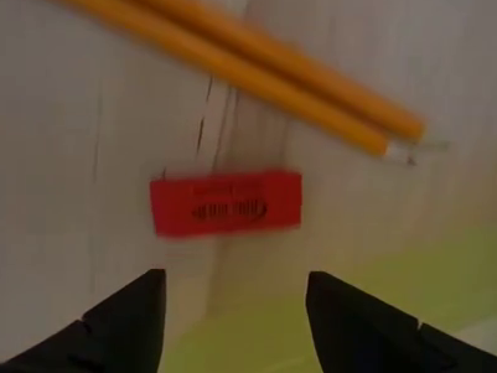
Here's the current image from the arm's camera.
Operator: is the red eraser located at <228, 202> over 1 cm wide
Robot: yes
Operator: How far is it from the orange pencil located at <273, 76> over to the red eraser located at <228, 202>?
Robot: 4.4 cm
Operator: Depth estimate for the red eraser located at <228, 202>, please.
Robot: 14.0 cm
Operator: What's the end-to-end length of the red eraser located at <228, 202>?
Robot: 5.3 cm
